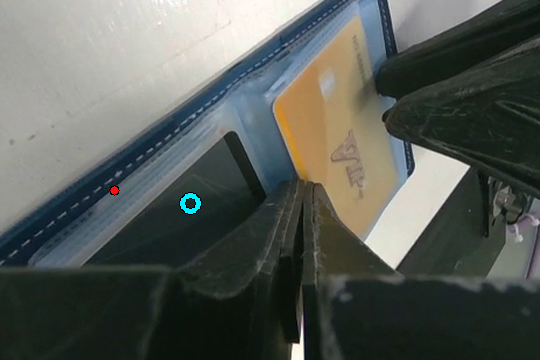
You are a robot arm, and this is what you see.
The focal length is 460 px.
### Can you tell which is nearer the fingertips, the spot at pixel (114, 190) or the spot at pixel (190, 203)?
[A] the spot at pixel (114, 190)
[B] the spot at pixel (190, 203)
B

